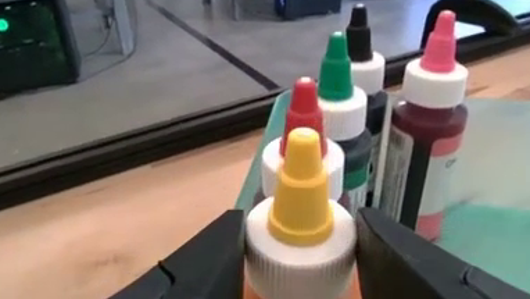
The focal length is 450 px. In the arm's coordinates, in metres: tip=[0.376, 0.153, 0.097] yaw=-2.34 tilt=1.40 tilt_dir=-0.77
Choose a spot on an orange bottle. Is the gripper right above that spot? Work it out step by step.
Orange bottle: pixel (293, 295)
Spot straight below the gripper: (303, 231)
Error right in the image: about -0.003 m
Error up in the image: about -0.014 m
Image right, in the arm's axes = (cos(yaw), sin(yaw)) = (cos(-2.34), sin(-2.34)) = (-0.696, -0.718)
Image up, in the arm's axes = (-sin(yaw), cos(yaw)) = (0.718, -0.696)
Move = error right * image right + error up * image up = -0.003 * (-0.696, -0.718) + (-0.014) * (0.718, -0.696) = (-0.008, 0.012) m
New position = tip + move = (0.376, 0.153) + (-0.008, 0.012) = (0.368, 0.165) m
Length of the move = sqrt((-0.008)^2 + 0.012^2) = 0.014 m
Lined up (within 0.02 m)? 0.014 < 0.02, so yes
